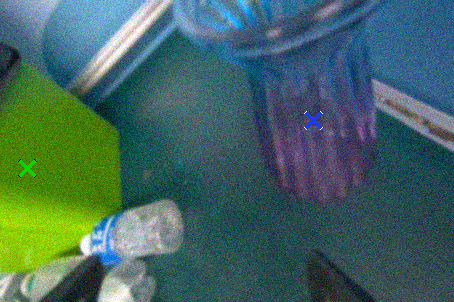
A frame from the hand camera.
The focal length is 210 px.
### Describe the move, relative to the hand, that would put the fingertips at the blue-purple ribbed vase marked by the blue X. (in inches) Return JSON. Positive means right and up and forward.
{"right_in": 2.8, "up_in": 1.7, "forward_in": 2.2}

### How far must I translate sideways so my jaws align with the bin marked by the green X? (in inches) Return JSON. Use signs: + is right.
{"right_in": -8.1}

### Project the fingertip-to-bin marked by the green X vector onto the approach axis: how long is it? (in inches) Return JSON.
{"result_in": 6.1}

